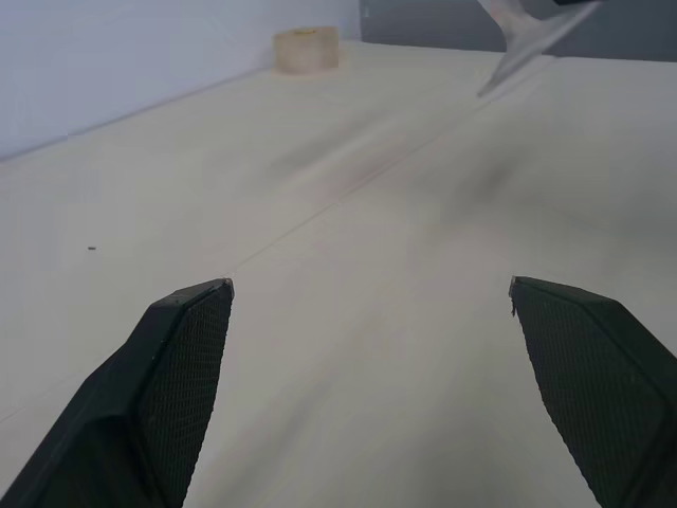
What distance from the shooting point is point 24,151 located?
492 mm

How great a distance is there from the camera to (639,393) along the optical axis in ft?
0.201

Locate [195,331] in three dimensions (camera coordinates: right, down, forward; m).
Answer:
(-0.027, 0.015, 0.078)

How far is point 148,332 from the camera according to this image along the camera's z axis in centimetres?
6.9

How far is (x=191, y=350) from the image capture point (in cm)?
7.5

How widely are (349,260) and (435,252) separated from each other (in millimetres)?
52

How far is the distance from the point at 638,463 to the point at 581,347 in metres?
0.019

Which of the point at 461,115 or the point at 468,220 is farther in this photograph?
the point at 461,115

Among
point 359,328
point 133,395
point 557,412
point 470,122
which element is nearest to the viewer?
point 133,395

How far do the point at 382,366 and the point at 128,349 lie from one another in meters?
0.139

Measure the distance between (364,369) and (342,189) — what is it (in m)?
0.175

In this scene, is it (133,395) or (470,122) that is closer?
(133,395)

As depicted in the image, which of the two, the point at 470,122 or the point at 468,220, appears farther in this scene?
the point at 470,122

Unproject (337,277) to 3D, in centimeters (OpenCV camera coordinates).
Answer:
(-0.1, 1.6, 24.3)

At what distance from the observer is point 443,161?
0.354 metres

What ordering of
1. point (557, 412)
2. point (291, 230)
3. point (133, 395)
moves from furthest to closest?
1. point (291, 230)
2. point (557, 412)
3. point (133, 395)

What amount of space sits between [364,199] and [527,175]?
127 mm

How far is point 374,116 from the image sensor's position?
17.88 inches

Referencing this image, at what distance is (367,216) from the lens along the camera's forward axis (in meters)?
0.294

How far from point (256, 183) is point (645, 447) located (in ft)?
1.075

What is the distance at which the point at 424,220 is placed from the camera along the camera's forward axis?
284mm

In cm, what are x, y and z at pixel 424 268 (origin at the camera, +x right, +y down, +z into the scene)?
(4.9, 1.1, 24.2)

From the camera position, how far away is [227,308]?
0.099 m
